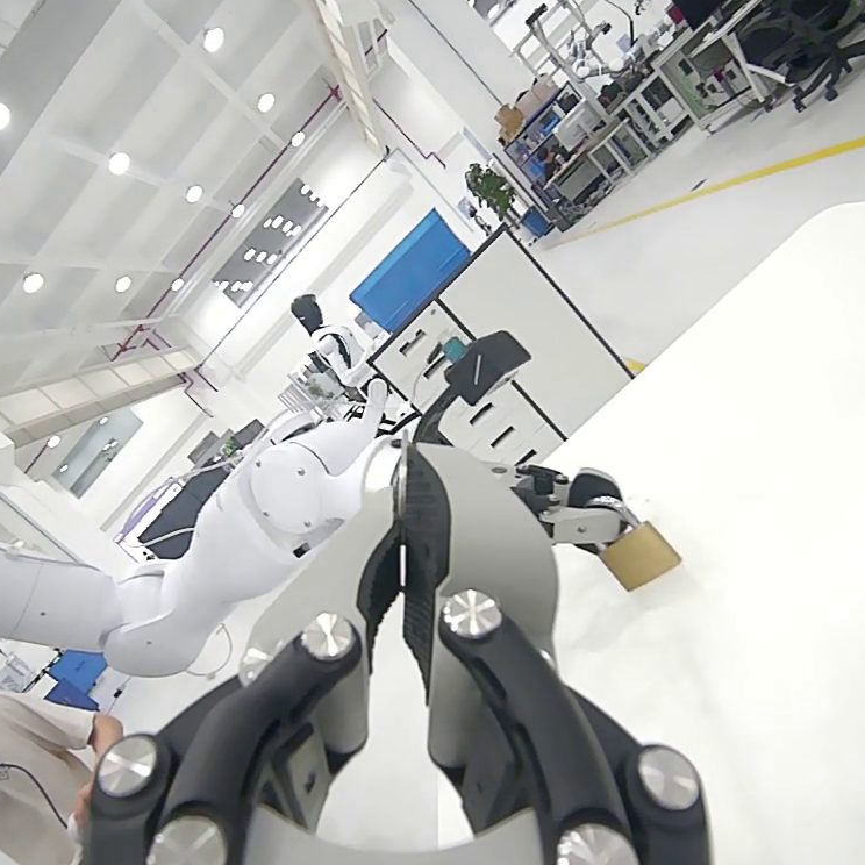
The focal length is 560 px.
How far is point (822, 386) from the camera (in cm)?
37.5
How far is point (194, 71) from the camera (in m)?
4.08
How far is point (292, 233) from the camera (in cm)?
589.7
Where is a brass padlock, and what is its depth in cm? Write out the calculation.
Position in the image: (641, 556)
Edge pixels: (608, 567), (655, 528)
Apparent size = √((655 - 608)² + (567 - 528)²) = 61 px
True size ≈ 4.0 cm
Distance = focal length × true size / apparent size = 560 × 4.0 / 61 = 36.7 cm
